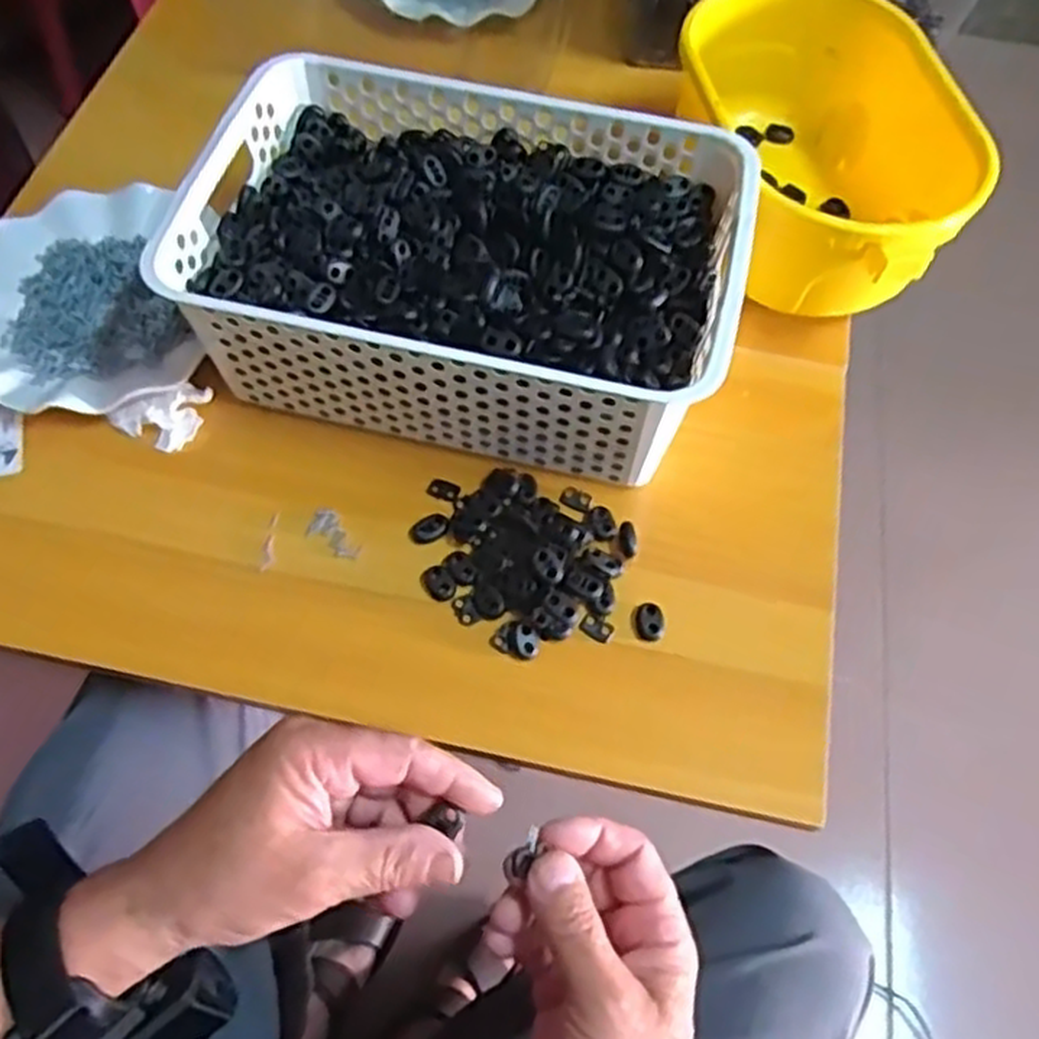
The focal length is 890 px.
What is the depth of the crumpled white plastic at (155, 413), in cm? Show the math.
Edges: (108, 422), (213, 392)
Actual size ≈ 6.7 cm
Size in pixels = sqrt((213 - 108)^2 + (422 - 392)^2) = 109 px
Distance from the camera = focal length * actual size / size in pixels = 890 * 6.7 / 109 = 54.7 cm
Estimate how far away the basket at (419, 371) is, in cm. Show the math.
Edges: (160, 222), (738, 335)
Actual size ≈ 35.7 cm
Size in pixels = sqrt((738 - 160)^2 + (335 - 222)^2) = 589 px
Distance from the camera = focal length * actual size / size in pixels = 890 * 35.7 / 589 = 53.9 cm
